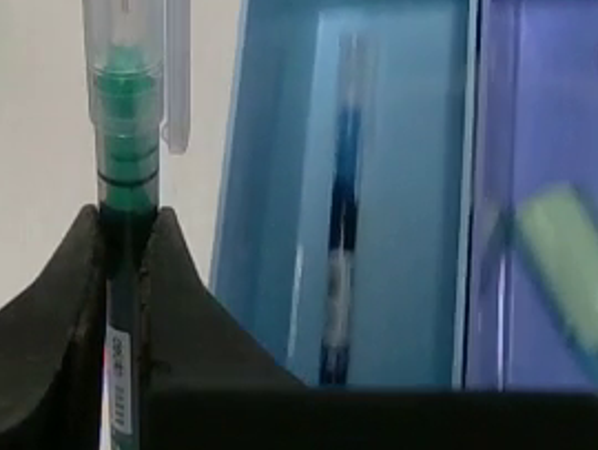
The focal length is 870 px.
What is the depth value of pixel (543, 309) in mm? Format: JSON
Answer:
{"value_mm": 298}
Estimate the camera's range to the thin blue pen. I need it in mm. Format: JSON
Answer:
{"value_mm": 322}
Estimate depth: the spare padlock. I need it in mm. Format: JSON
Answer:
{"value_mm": null}
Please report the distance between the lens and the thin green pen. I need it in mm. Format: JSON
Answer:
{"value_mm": 118}
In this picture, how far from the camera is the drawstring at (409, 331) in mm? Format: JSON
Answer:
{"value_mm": null}
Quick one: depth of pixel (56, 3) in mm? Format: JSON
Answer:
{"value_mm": 388}
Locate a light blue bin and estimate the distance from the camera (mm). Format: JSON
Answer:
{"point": [291, 162], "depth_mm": 320}
